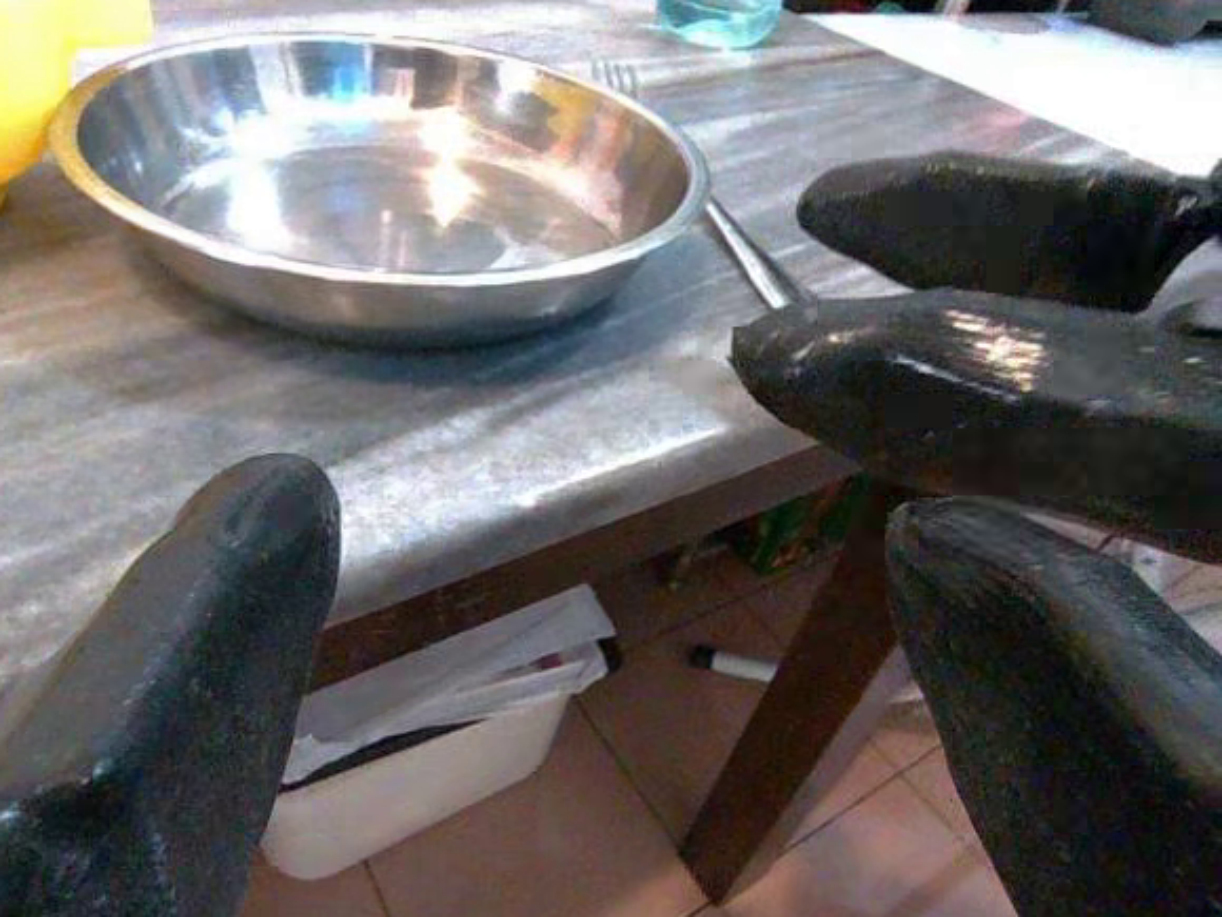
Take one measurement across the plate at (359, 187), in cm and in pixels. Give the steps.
Physical size ≈ 14.7 cm
Edges: (55, 157), (694, 221)
Size in the image = √((694 - 55)² + (221 - 157)²) = 642 px
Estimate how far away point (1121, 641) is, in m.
0.066
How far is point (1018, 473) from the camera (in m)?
0.116
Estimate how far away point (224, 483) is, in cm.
8.7
